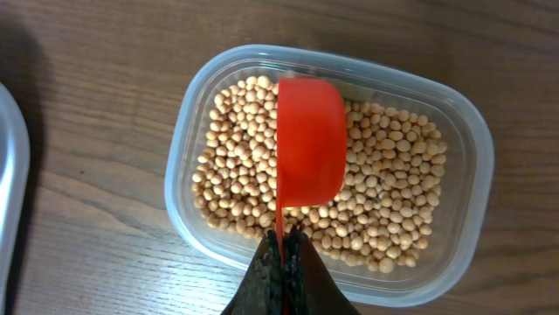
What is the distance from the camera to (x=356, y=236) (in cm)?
16.3

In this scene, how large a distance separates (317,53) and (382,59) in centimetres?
9.3

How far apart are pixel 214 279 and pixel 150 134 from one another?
123mm

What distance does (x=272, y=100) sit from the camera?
0.163m

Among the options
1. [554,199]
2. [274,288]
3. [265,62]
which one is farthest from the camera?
[554,199]

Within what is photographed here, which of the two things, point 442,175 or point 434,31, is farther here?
point 434,31

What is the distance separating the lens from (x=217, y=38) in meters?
0.218

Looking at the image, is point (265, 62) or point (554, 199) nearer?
point (265, 62)

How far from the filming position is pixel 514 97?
0.681 feet

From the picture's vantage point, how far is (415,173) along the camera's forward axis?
0.163 meters

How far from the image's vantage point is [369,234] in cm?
16.2

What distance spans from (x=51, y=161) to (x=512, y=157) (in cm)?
35.5

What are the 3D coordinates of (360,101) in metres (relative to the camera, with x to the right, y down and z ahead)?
(0.049, -0.032, 0.165)

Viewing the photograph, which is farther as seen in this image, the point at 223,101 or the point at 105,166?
the point at 105,166

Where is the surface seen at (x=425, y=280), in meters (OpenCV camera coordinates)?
(0.076, 0.064, 0.144)

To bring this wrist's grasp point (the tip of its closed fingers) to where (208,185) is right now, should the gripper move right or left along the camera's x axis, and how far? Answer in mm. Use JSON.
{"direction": "left", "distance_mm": 38}

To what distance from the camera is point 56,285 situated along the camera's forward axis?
0.224 meters

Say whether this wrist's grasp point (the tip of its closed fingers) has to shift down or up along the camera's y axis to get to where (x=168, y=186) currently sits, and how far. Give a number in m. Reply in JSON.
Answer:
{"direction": "up", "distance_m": 0.019}

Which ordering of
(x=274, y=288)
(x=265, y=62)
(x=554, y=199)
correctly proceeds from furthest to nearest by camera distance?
(x=554, y=199)
(x=265, y=62)
(x=274, y=288)

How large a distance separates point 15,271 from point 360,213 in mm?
272

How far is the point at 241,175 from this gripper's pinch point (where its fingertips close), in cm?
7.6

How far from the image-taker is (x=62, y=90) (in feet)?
0.735

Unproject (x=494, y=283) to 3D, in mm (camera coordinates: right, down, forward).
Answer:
(161, 94, 208)

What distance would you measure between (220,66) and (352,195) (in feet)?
0.352

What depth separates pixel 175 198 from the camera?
146 mm

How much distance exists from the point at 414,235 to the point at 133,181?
201mm

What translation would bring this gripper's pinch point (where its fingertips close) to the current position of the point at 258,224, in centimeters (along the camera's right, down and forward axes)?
(-1.0, 0.5, 6.9)
